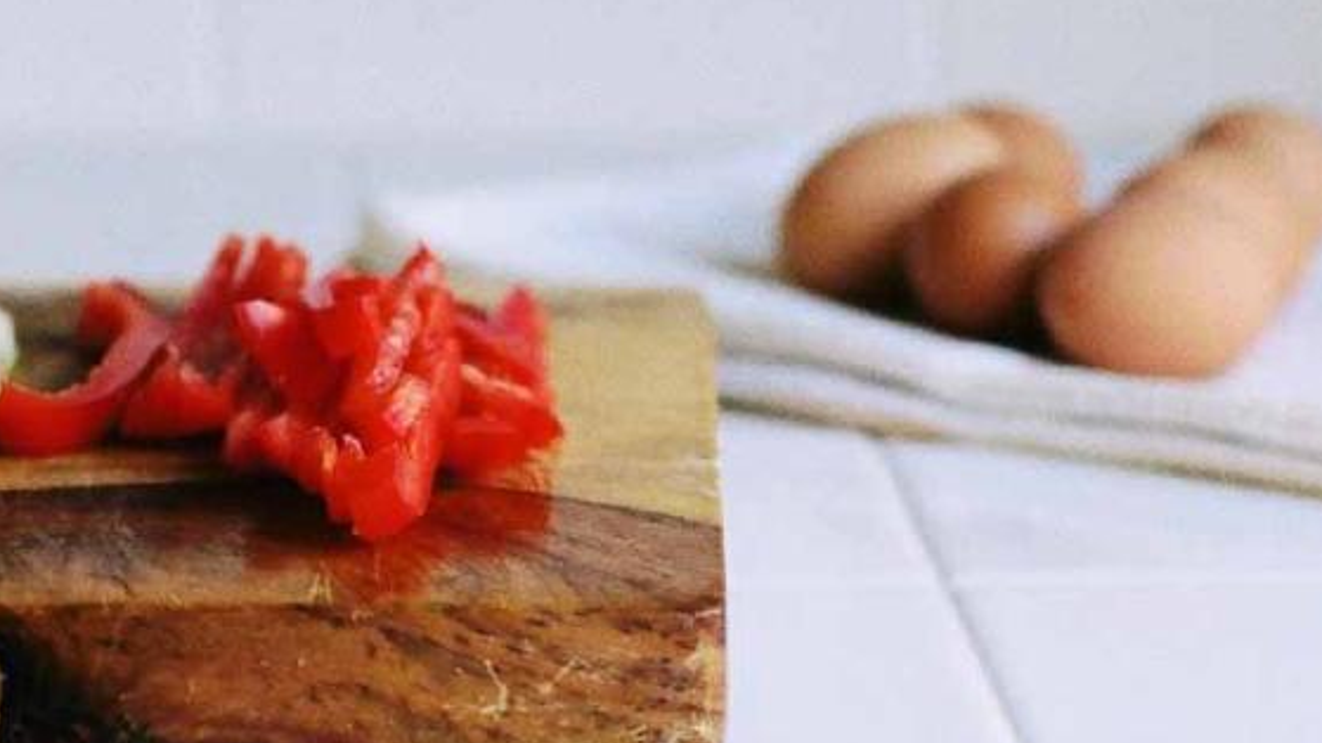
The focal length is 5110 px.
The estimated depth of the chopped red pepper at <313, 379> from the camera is 89.5 centimeters.
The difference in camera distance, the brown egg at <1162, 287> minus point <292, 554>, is 13.4 centimeters.
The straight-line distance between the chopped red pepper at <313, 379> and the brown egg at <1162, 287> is 19.7 centimeters.
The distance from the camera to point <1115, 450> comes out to 99.6 centimeters.
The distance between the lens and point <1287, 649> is 90.5 centimeters.
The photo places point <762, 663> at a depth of 90.2 centimeters.
